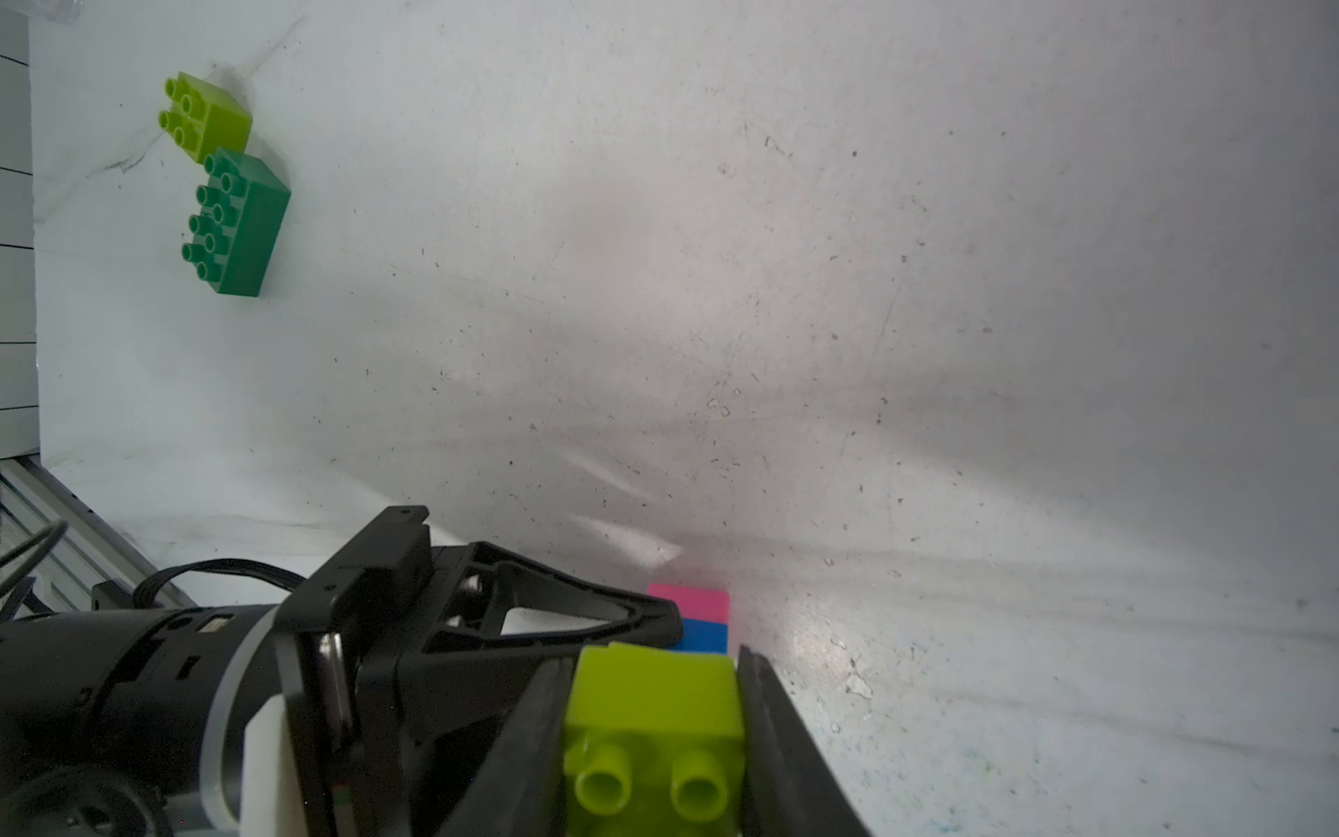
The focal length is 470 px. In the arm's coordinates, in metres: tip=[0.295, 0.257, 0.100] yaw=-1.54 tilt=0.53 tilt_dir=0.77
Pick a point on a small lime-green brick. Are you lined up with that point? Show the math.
Small lime-green brick: at (652, 713)
Where the gripper would land: (654, 686)
Offset right in the picture ≈ 0.007 m
Offset up in the picture ≈ 0.010 m, after correcting for the viewing angle (in raw pixels, the point is below the landing spot)
Picture right, in the arm's axes = (cos(yaw), sin(yaw)) = (cos(-1.54), sin(-1.54)) = (0.031, -1.000)
Picture up, in the arm's axes = (-sin(yaw), cos(yaw)) = (1.000, 0.031)
Move = offset right × picture right + offset up × picture up = 0.007 × (0.031, -1.000) + 0.010 × (1.000, 0.031) = (0.010, -0.007) m
Goal = tip + move = (0.295, 0.257) + (0.010, -0.007) = (0.305, 0.250) m
Length of the move = √(0.010² + (-0.007)²) = 0.012 m
Lined up (within 0.02 m)? 0.012 < 0.02, so yes
